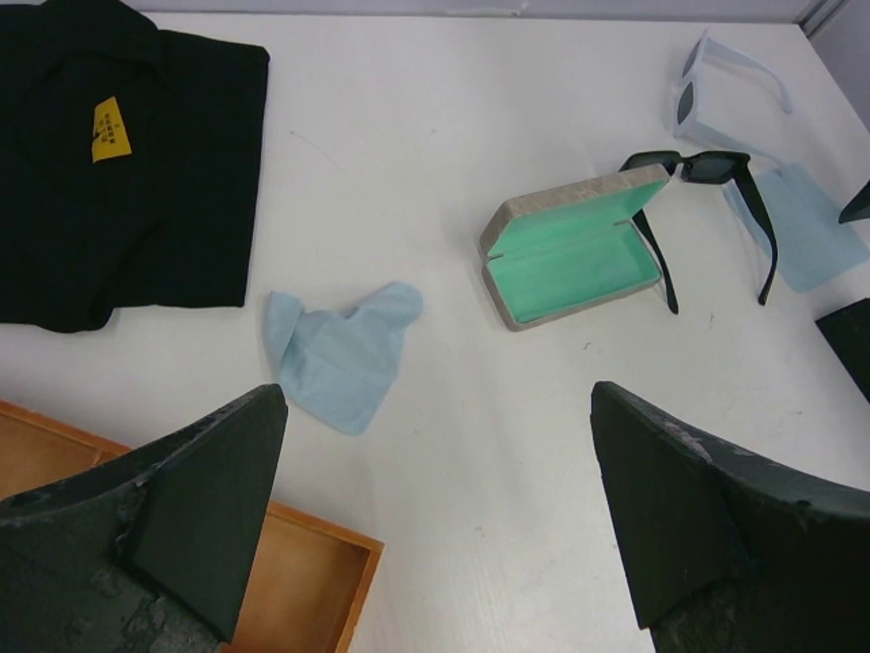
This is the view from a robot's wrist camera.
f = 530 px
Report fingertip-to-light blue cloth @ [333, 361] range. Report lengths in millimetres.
roughly 251 mm

